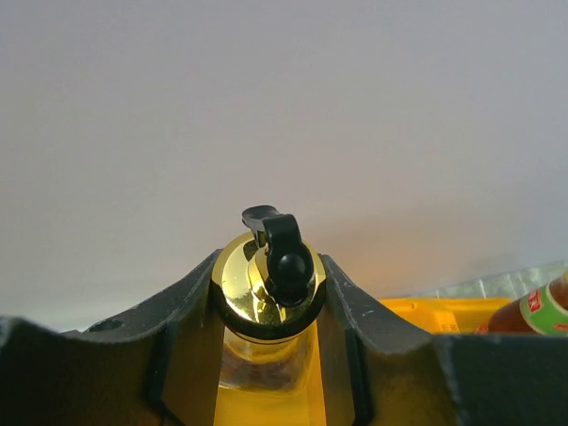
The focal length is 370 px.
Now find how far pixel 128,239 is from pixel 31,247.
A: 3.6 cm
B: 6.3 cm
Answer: B: 6.3 cm
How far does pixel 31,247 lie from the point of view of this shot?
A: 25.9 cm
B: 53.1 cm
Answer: A: 25.9 cm
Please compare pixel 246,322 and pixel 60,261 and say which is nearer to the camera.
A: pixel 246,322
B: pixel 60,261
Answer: A: pixel 246,322
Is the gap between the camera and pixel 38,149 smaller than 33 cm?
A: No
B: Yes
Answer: B: Yes
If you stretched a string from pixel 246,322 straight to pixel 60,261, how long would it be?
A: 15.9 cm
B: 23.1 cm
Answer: B: 23.1 cm
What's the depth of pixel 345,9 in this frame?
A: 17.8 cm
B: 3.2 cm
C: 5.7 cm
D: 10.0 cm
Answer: A: 17.8 cm
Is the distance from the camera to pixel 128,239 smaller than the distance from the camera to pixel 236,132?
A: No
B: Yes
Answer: A: No
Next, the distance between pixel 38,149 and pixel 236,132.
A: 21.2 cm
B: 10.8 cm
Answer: B: 10.8 cm
